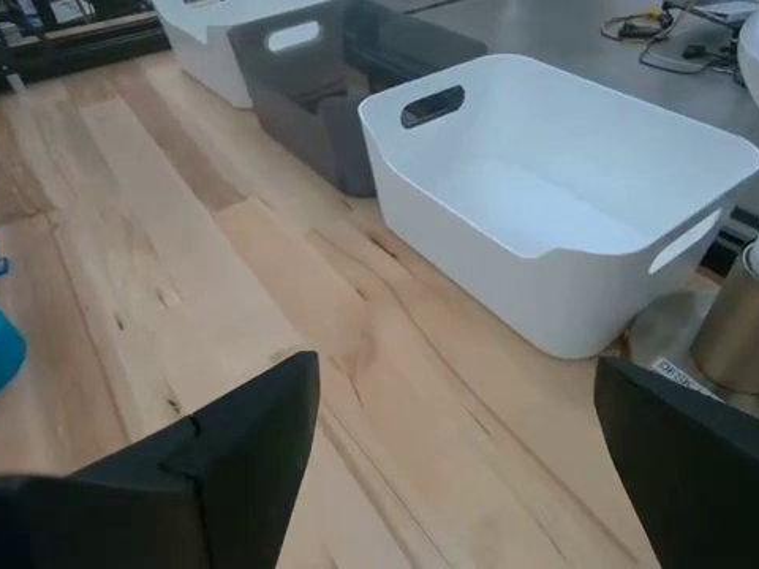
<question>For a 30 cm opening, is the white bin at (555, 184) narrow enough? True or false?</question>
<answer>True.</answer>
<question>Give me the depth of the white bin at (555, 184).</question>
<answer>37.9 cm.</answer>
